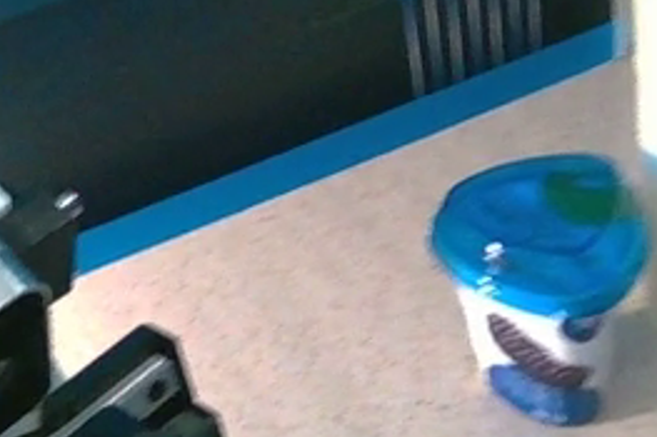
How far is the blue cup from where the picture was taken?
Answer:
about 16.7in
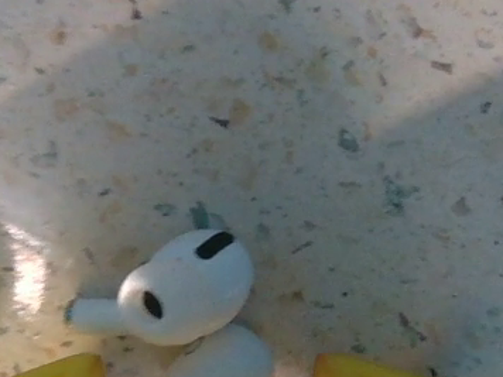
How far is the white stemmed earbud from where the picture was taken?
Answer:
about 3.2in
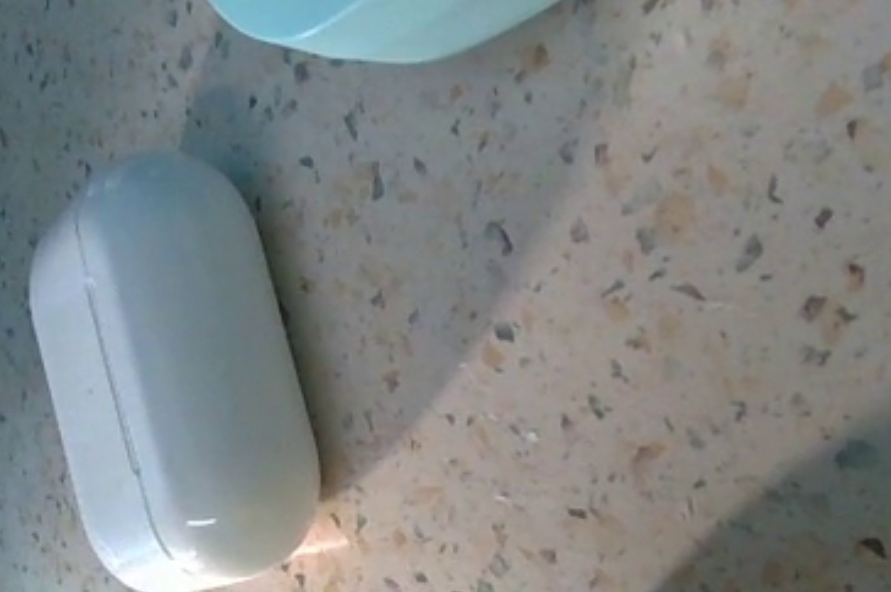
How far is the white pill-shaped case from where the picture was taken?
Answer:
about 4.7in
